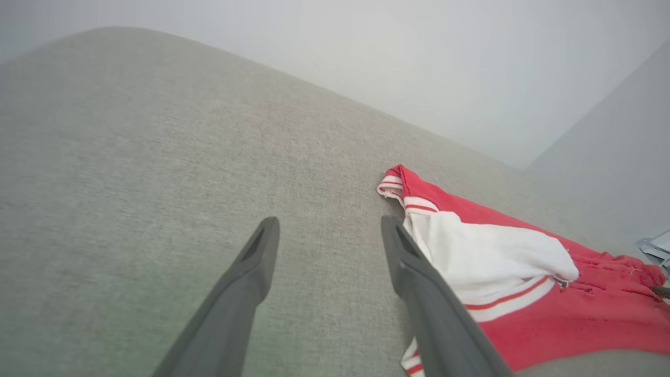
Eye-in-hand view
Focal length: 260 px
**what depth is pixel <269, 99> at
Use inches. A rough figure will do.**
about 12 inches

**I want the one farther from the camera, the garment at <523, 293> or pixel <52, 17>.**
pixel <52, 17>

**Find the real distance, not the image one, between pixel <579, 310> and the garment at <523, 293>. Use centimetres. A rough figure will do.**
about 7 centimetres

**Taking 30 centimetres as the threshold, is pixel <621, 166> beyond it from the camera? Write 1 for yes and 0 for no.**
1

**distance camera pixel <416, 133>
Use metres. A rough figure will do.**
about 0.39 metres

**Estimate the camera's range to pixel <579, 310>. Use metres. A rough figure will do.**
about 0.21 metres

